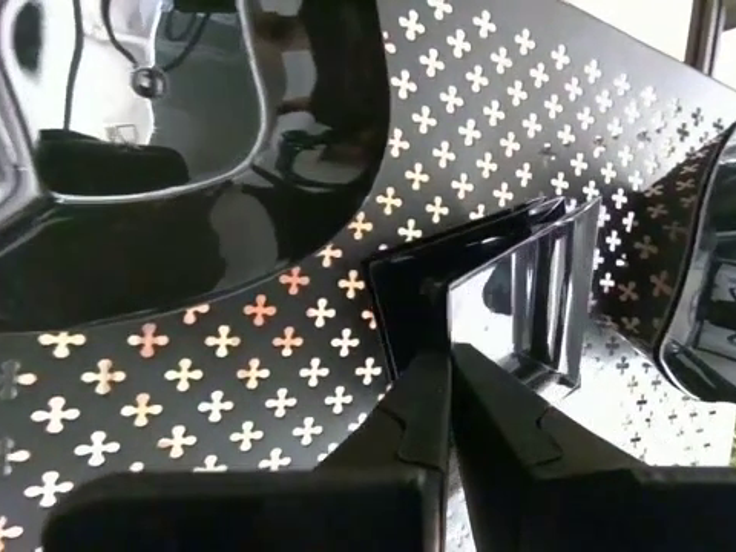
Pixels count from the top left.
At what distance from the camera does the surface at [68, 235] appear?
About 98 millimetres.

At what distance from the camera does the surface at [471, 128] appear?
About 149 millimetres.

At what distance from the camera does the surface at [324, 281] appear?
About 133 millimetres.

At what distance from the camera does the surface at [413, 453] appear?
About 61 millimetres.

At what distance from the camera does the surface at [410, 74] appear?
About 139 millimetres.

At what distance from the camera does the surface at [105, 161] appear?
About 97 millimetres.

